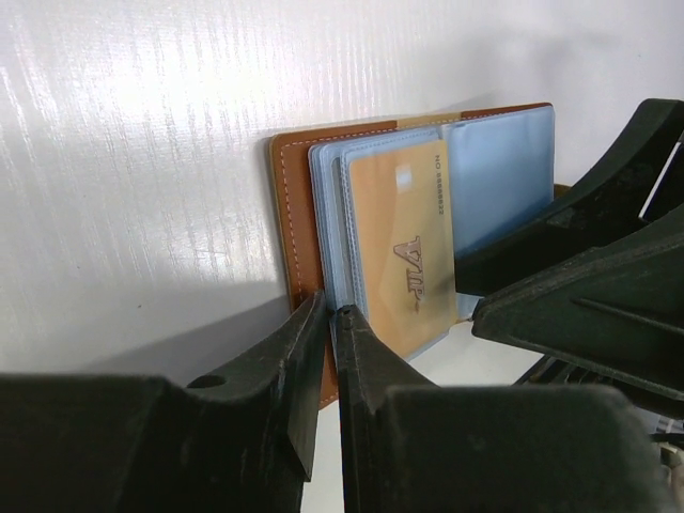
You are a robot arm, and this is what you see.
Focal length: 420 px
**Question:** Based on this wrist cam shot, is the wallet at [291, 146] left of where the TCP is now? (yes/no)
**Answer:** Yes.

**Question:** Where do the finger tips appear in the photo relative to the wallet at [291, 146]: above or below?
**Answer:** The finger tips appear below the wallet at [291, 146] in the photo.

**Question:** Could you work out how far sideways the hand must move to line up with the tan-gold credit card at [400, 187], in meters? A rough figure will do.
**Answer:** Approximately 0.03 m right.

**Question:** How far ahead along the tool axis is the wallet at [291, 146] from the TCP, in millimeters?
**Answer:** Approximately 33 mm.

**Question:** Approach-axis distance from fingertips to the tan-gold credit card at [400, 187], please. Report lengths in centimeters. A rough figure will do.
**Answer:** Close to 4 cm.

